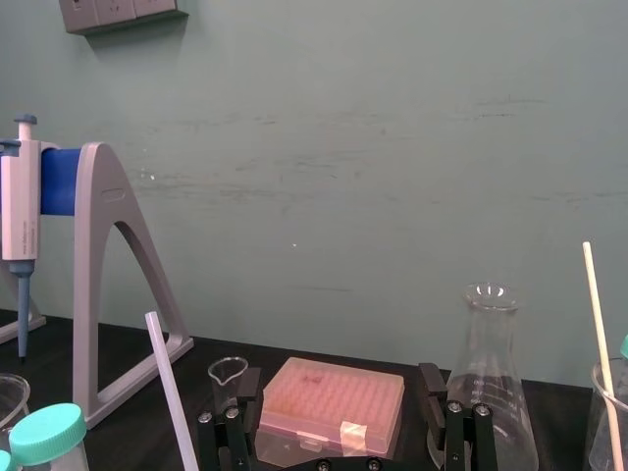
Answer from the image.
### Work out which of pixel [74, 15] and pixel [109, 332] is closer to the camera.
Pixel [109, 332] is nearer.

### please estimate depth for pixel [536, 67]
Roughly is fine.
Somewhere near 548 millimeters.

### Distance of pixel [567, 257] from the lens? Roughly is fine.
Estimated at 602 millimeters.

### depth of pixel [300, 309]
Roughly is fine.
Approximately 799 millimeters.

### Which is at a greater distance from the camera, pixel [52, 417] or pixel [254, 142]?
That's pixel [254, 142].

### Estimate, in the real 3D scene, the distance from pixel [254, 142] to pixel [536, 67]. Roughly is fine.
My estimate is 472 millimeters.

